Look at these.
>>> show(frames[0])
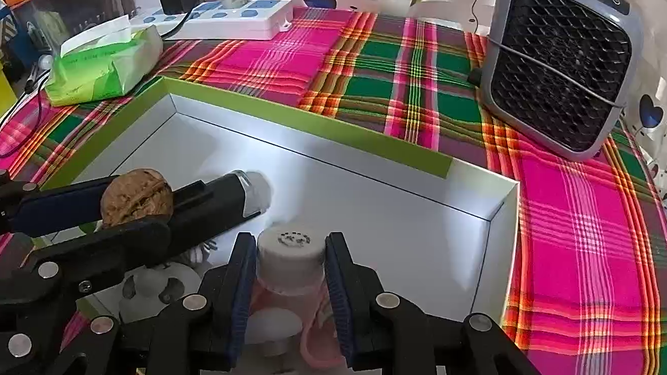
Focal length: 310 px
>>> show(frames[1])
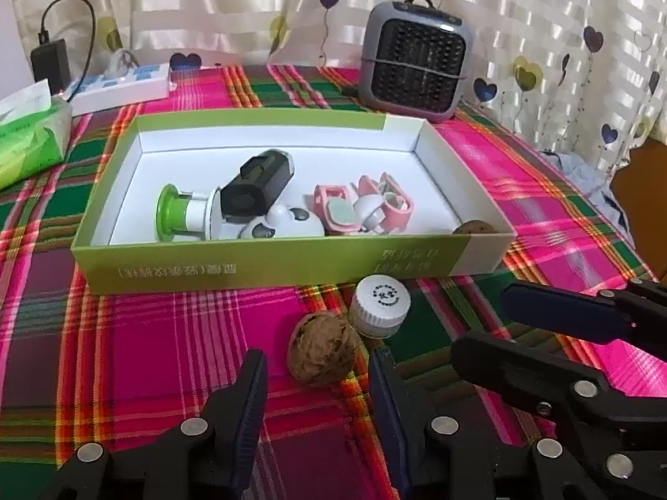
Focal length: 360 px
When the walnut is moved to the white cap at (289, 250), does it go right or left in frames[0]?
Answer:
right
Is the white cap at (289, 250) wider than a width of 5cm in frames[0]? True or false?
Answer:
false
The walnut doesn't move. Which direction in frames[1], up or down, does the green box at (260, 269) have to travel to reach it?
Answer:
down
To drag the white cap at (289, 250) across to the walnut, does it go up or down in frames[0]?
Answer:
up
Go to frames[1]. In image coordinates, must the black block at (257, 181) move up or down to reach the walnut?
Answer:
down
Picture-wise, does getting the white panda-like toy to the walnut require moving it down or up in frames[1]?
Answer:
down
